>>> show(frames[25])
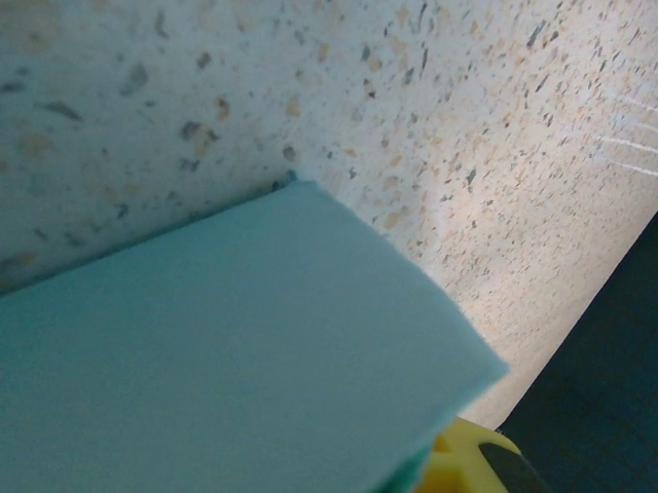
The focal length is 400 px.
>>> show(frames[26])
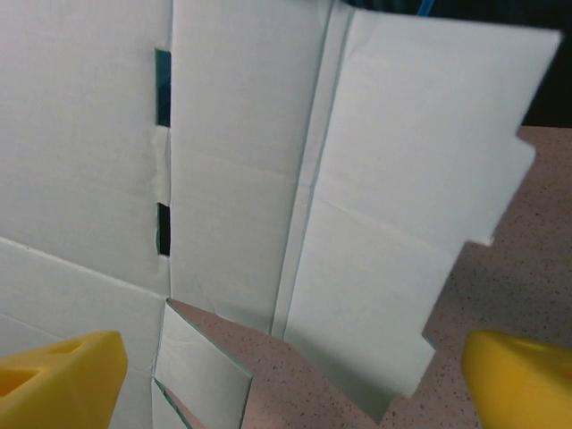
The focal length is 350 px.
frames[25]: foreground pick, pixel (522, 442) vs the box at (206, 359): the box at (206, 359)
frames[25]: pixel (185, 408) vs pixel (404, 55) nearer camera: pixel (185, 408)
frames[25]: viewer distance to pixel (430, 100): 3 inches
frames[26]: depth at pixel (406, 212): 3 inches
